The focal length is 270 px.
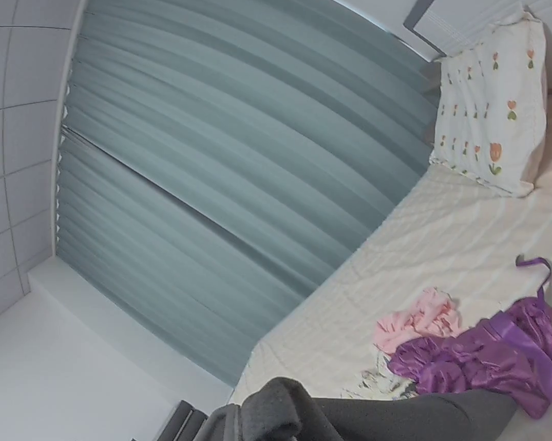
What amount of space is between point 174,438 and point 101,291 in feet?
6.170

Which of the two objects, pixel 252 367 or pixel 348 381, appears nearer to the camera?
pixel 348 381

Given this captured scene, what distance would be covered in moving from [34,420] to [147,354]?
1.435 metres

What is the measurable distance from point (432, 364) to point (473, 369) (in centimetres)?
7.6

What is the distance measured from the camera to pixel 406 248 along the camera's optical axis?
897 mm

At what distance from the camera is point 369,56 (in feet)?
4.386

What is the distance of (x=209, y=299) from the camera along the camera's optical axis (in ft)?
7.309

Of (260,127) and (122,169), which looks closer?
(260,127)

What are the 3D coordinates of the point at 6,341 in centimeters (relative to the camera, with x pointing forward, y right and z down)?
(181.7, -296.7, 122.3)

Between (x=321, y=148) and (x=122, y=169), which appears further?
(x=122, y=169)

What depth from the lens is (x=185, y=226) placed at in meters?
1.993

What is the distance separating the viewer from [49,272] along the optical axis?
2456mm

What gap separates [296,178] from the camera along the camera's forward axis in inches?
65.00

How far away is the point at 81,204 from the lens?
7.253 ft

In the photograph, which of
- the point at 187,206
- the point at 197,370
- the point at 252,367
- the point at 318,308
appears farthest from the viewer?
the point at 197,370

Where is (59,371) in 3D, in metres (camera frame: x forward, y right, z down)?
(1.961, -2.313, 1.552)

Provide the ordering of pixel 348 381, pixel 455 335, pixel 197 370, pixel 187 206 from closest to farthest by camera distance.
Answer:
pixel 455 335
pixel 348 381
pixel 187 206
pixel 197 370

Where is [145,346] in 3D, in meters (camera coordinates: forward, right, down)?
(2.496, -1.436, 1.372)

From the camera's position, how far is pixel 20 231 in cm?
197.7

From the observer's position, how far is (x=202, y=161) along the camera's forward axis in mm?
1761

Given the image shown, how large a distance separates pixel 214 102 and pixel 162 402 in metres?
2.989

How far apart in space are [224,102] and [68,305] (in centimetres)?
269.2

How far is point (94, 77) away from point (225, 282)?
1.968 m
